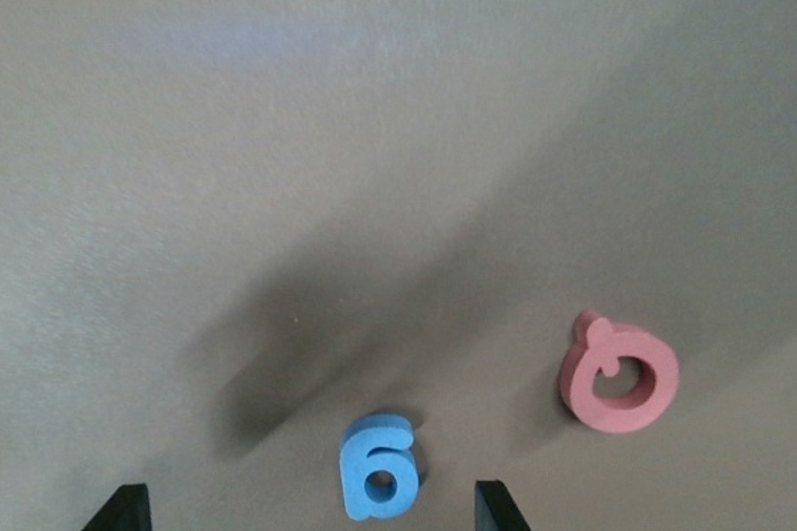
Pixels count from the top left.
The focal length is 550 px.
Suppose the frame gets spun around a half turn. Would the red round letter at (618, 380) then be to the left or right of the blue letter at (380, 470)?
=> left
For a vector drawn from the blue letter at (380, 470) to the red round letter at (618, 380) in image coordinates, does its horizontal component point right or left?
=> right
